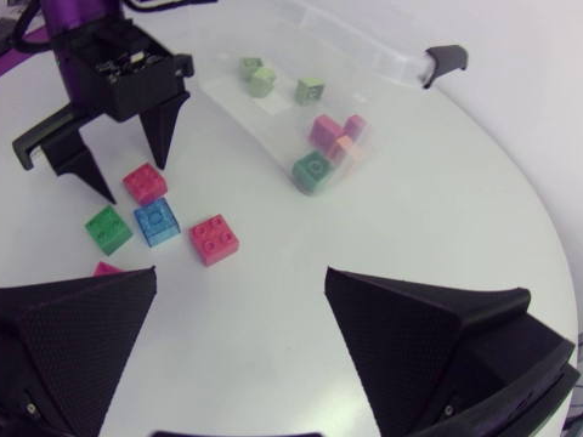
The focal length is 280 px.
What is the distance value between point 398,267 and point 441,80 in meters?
0.496

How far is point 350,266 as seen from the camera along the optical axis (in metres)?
0.259

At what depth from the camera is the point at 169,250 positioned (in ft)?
0.734

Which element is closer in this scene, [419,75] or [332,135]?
[419,75]

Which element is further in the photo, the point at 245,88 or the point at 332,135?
the point at 245,88

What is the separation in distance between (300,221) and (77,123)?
21.2cm

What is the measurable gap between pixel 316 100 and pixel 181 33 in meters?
0.410

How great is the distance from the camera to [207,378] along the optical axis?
7.19 inches

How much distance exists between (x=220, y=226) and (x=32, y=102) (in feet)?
1.288

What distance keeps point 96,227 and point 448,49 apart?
0.321 metres

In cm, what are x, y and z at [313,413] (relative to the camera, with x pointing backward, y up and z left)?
(-18.7, -16.1, -2.6)

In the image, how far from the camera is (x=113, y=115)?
11.7 cm

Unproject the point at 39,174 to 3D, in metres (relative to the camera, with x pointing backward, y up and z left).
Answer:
(-0.217, 0.049, 0.287)

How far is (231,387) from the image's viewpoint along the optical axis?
0.184 m

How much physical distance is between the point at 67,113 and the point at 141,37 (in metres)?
0.087

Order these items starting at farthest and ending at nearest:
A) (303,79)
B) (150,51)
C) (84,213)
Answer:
(84,213) → (303,79) → (150,51)

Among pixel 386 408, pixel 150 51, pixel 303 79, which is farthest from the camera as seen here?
pixel 303 79

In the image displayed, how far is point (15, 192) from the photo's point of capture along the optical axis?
0.646 feet

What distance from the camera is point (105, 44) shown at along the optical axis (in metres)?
0.111

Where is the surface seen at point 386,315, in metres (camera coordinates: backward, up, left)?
(-0.069, -0.026, -0.026)

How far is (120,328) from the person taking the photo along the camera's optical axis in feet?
0.222

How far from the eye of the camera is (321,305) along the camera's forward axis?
23.4 cm

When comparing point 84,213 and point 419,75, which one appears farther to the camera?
point 84,213
